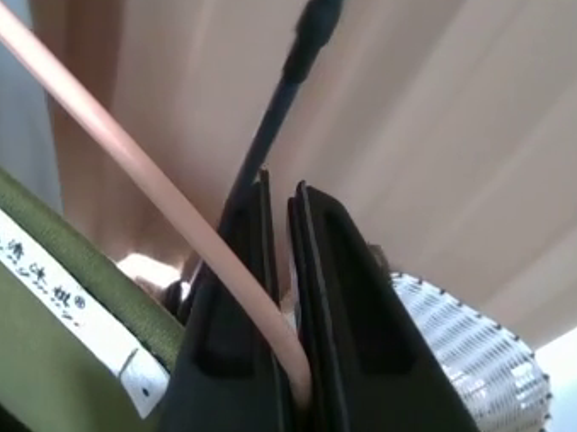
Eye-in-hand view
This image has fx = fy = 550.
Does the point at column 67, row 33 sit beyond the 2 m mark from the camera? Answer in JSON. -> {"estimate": false}
